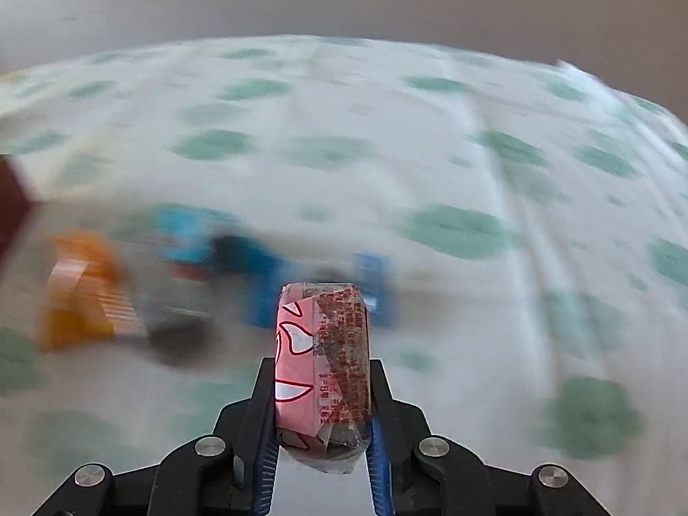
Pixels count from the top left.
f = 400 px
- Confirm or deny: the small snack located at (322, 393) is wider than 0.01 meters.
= Yes
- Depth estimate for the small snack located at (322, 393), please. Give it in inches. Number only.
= 3.8
